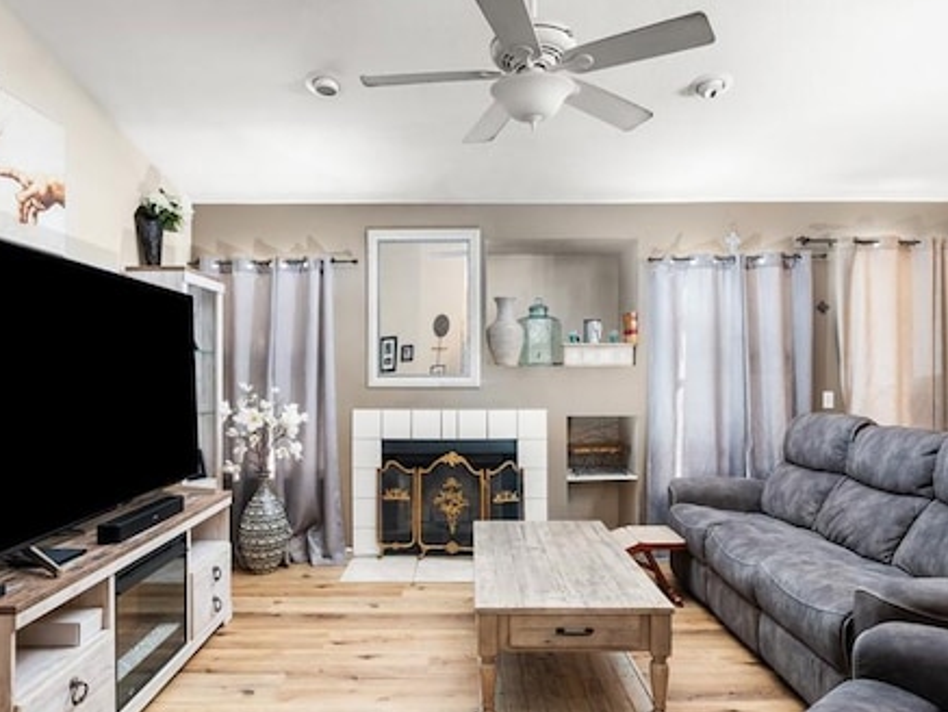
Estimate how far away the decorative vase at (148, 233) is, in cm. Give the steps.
Edges: (145, 208), (145, 266)
Physical span ≈ 33.7 cm
Apparent span = 266 − 208 = 58 px
Focal length ≈ 580 px
Distance = focal length × physical span ÷ apparent span = 580 × 33.7 ÷ 58 = 337.0 cm
